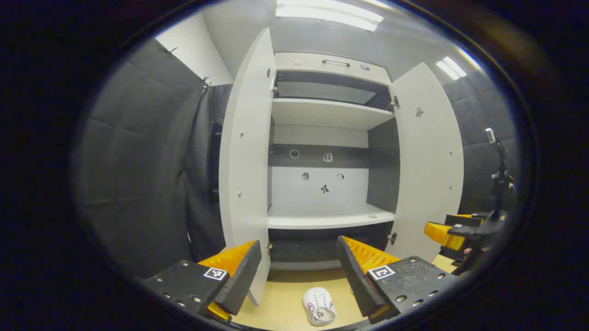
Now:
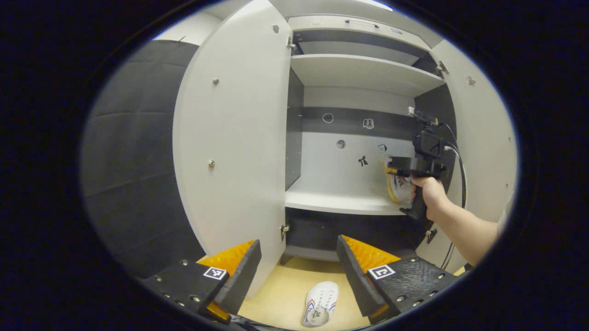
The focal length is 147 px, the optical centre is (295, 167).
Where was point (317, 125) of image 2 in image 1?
[285, 161]
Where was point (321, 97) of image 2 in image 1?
[289, 135]
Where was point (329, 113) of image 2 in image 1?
[295, 150]
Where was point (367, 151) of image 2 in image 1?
[328, 181]
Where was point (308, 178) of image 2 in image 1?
[279, 206]
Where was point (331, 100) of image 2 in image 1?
[297, 138]
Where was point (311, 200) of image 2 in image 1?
[289, 221]
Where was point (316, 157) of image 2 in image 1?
[285, 187]
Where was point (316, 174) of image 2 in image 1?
[286, 201]
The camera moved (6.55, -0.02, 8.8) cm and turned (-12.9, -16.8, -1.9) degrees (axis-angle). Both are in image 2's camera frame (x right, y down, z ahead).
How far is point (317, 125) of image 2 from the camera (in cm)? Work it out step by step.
In image 1: (285, 161)
Lens distortion: too large to triangulate
Estimated depth ~ 52.6 cm
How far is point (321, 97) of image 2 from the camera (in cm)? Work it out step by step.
In image 1: (289, 135)
Lens distortion: too large to triangulate
Estimated depth ~ 50.0 cm
